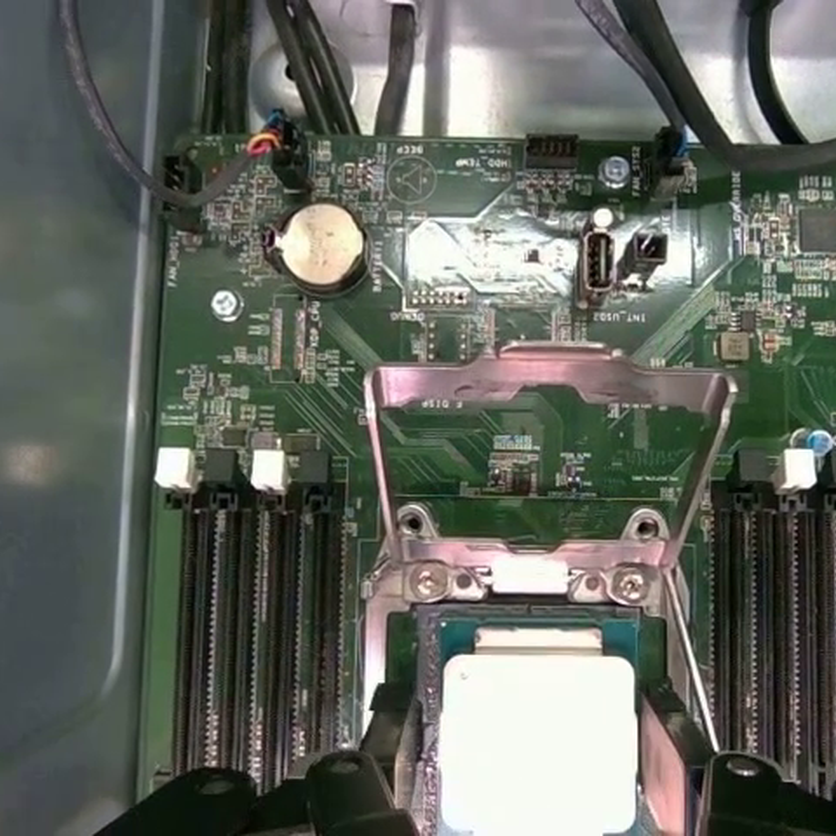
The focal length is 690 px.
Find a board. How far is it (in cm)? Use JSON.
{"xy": [779, 279], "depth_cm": 17.0}
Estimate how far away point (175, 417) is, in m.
0.17
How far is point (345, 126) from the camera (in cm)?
18.3
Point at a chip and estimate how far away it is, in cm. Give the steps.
Location: (822, 235)
Edge pixels: (822, 208), (822, 253)
Apparent span = 253 - 208 = 45 px
Actual span ≈ 1.1 cm
Distance = focal length * actual span / apparent span = 690 * 1.1 / 45 = 16.9 cm
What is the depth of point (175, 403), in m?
0.17
